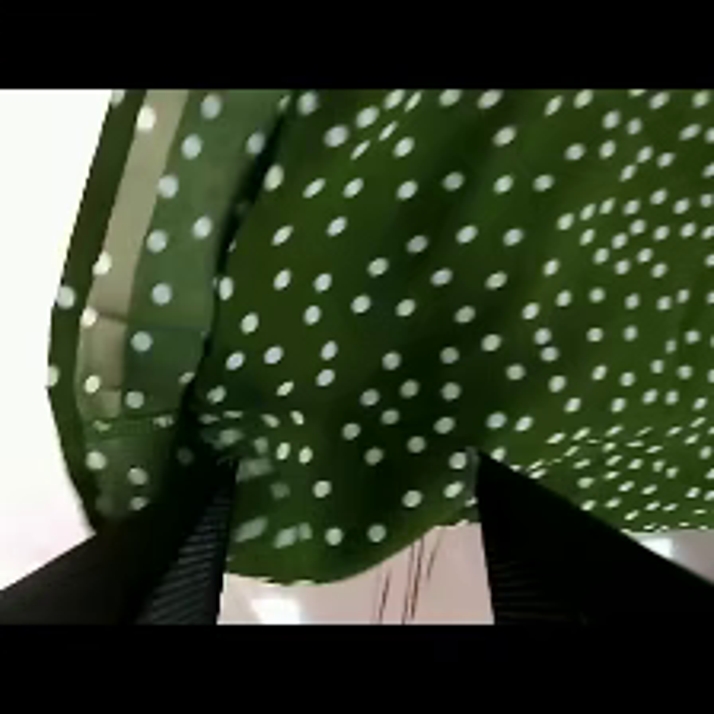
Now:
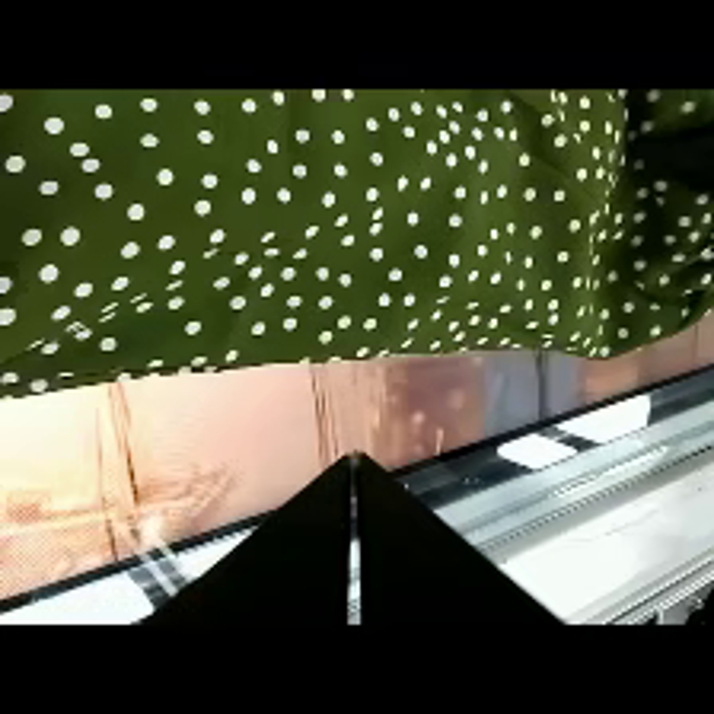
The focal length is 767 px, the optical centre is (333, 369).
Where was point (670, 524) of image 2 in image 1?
out of view
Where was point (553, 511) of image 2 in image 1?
out of view
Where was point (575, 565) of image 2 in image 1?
out of view
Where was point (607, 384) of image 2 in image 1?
out of view
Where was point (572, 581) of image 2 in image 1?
out of view
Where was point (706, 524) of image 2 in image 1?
out of view
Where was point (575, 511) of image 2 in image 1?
out of view
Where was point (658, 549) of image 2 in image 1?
out of view
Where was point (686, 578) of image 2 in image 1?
out of view
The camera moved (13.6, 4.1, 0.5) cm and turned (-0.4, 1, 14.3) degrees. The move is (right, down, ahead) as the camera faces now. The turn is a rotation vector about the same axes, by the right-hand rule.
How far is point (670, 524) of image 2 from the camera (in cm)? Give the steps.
Same point in image 1: out of view, so can't triangulate
Depth by eye ~ 52.6 cm
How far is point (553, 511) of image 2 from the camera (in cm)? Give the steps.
Same point in image 1: out of view, so can't triangulate
Depth by eye ~ 45.1 cm
